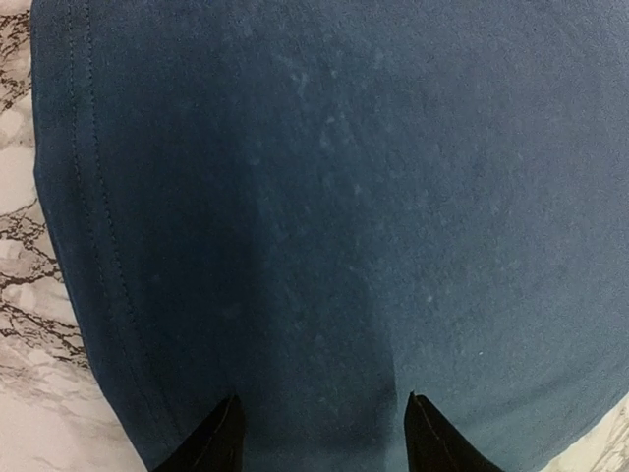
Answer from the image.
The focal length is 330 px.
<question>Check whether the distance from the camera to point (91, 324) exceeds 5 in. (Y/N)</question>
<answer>N</answer>
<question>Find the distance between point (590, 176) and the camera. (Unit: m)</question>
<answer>0.123 m</answer>
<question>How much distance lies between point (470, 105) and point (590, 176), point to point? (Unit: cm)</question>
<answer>8.3 cm</answer>
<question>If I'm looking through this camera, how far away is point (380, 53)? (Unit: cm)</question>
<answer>9.3 cm</answer>
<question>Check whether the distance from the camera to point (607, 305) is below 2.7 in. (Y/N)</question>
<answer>N</answer>
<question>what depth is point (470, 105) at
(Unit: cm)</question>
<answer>10.3 cm</answer>
